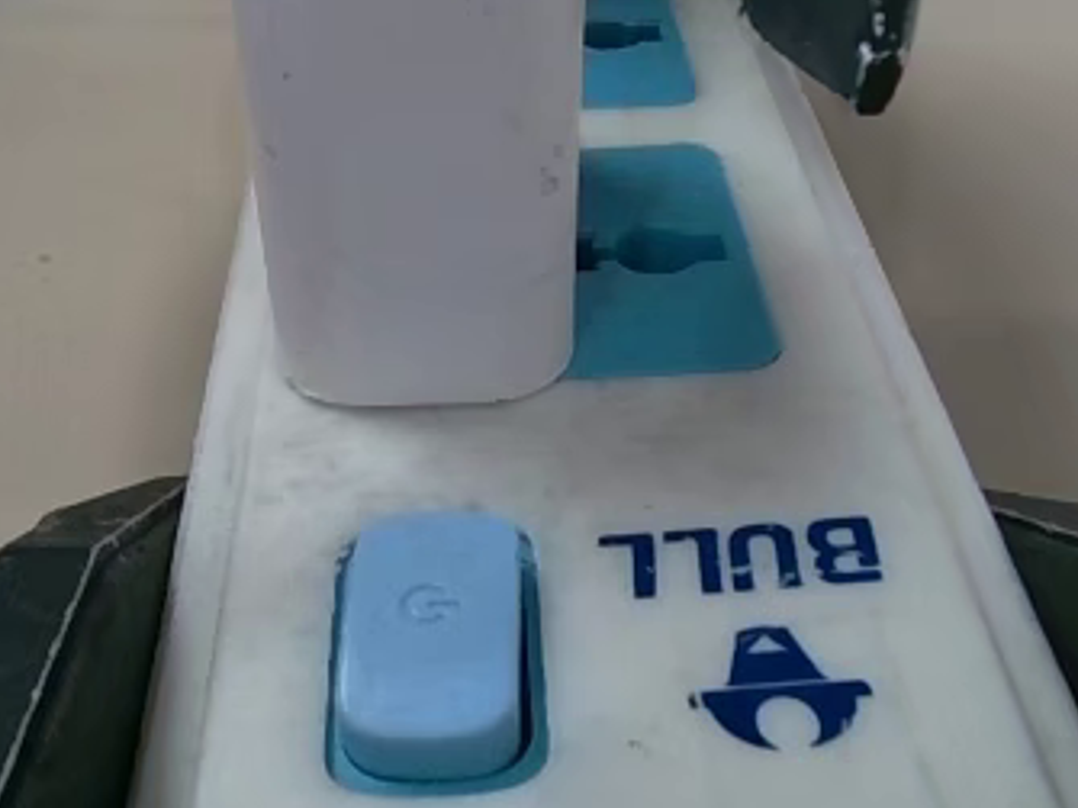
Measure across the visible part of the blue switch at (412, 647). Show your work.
True span ~ 1.0 cm
Opposite edges: (339, 647), (522, 647)
Span in pixels = 522 - 339 = 183 px
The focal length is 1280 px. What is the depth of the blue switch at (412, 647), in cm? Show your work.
Distance = focal length * true span / span in pixels = 1280 * 1.0 / 183 = 7.0 cm
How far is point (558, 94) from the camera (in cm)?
7.9
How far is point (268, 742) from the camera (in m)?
0.071
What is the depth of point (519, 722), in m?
0.072
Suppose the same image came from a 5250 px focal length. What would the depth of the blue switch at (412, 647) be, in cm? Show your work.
Distance = focal length * true span / span in pixels = 5250 * 1.0 / 183 = 28.7 cm
